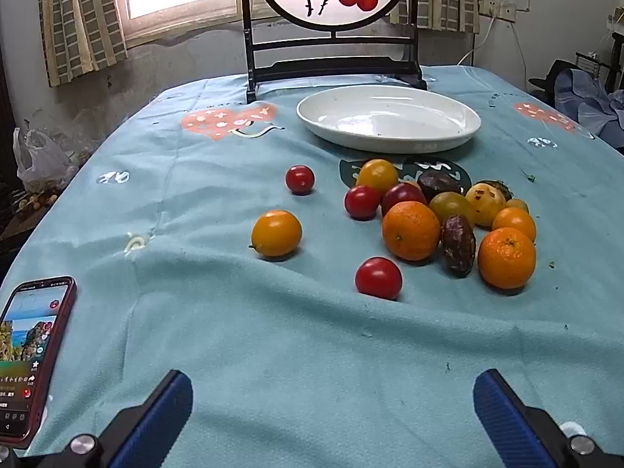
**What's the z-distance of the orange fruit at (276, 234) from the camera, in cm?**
It's 25.4 cm away.

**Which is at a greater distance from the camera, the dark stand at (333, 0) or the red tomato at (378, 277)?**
The dark stand is the more distant one.

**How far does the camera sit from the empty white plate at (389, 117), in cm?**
About 48.5 cm.

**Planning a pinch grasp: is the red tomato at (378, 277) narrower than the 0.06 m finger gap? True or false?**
True

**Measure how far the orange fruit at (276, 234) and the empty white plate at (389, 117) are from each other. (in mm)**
335 mm

